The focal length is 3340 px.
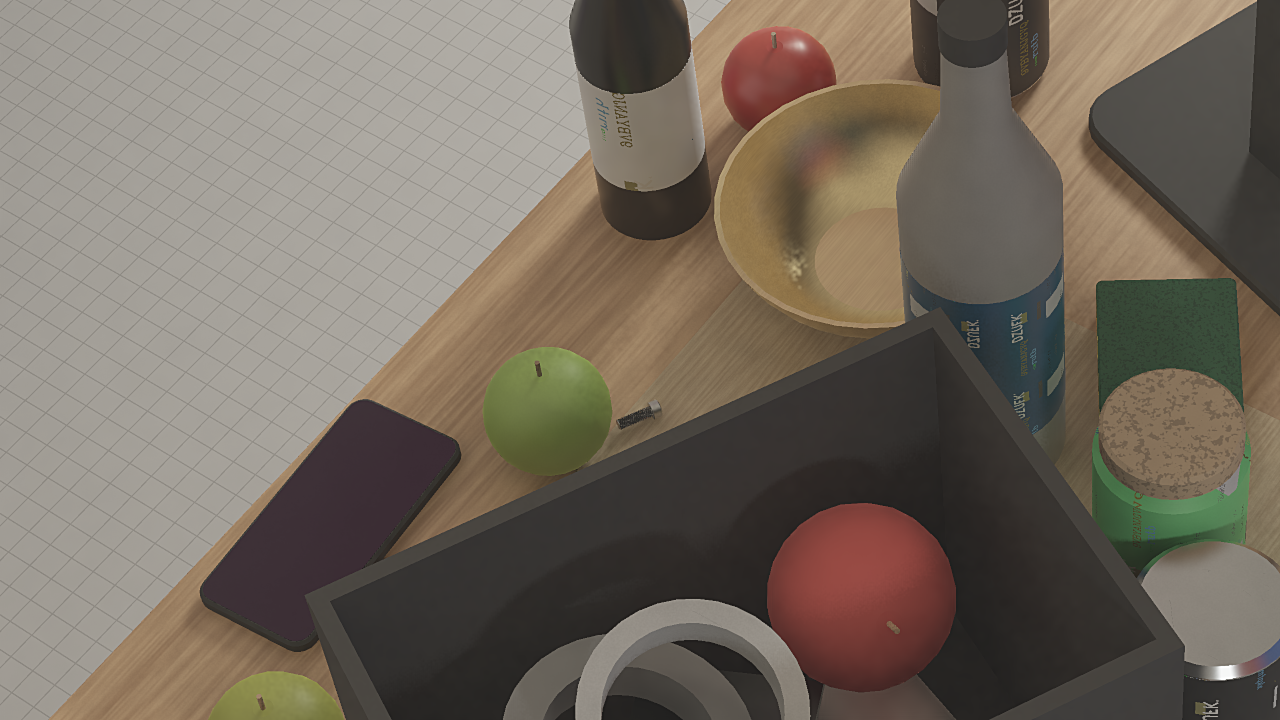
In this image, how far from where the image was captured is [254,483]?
280.2cm

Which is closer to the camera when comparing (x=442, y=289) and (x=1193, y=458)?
(x=1193, y=458)

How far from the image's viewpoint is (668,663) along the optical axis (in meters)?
1.432

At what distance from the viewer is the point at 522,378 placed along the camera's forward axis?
164.9 centimetres

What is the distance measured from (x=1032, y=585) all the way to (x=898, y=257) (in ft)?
1.060

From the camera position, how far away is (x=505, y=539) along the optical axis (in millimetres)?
1406

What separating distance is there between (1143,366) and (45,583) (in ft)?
4.408

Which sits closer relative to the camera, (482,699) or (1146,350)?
(482,699)

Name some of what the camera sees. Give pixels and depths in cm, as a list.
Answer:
- bottle [988,223]: 149.4 cm
- phone [330,520]: 167.1 cm

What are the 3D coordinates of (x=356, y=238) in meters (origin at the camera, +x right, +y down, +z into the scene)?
(-0.251, -0.108, 2.958)

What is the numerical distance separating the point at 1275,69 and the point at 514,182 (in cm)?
136.5

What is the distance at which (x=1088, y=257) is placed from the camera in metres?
1.734

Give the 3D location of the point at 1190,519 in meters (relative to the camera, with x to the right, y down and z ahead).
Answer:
(0.245, 0.071, 1.484)

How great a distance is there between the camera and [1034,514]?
141.1 cm

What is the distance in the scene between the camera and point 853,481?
58.75 inches

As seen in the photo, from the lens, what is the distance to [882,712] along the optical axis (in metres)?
1.500

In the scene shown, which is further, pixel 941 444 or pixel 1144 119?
pixel 1144 119

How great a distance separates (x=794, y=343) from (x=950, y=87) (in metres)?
0.290
